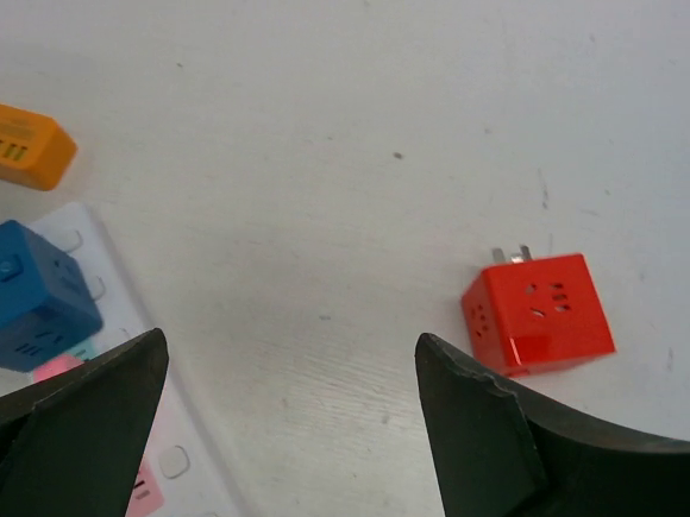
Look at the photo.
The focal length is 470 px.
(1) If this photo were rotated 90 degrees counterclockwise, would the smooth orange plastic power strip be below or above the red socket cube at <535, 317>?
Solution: below
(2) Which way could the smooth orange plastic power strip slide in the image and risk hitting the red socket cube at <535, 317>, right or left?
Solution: right
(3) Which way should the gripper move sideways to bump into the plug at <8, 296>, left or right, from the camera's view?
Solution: left
